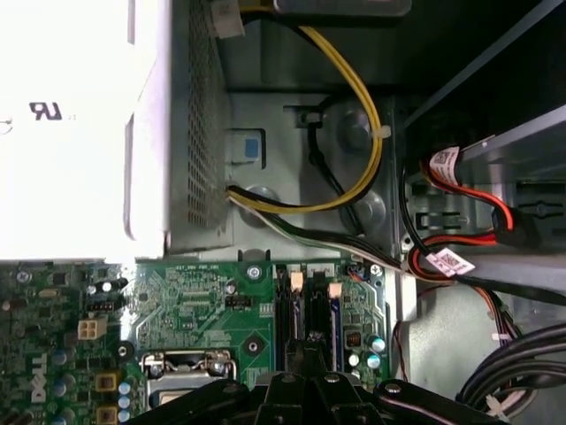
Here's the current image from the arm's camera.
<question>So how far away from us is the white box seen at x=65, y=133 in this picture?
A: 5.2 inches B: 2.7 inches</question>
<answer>B</answer>
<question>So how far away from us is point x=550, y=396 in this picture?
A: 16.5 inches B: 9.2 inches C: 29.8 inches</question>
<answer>B</answer>
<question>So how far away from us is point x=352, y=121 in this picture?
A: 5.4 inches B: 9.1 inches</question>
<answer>B</answer>
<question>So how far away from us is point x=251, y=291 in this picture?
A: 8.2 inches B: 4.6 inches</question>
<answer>A</answer>
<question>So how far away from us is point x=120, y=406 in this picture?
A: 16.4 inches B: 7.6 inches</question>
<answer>B</answer>
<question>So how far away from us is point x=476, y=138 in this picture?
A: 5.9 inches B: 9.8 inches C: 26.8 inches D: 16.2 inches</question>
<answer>A</answer>
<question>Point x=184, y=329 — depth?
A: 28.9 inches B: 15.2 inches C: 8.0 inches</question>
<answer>C</answer>
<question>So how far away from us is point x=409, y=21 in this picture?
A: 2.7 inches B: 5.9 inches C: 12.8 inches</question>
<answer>B</answer>
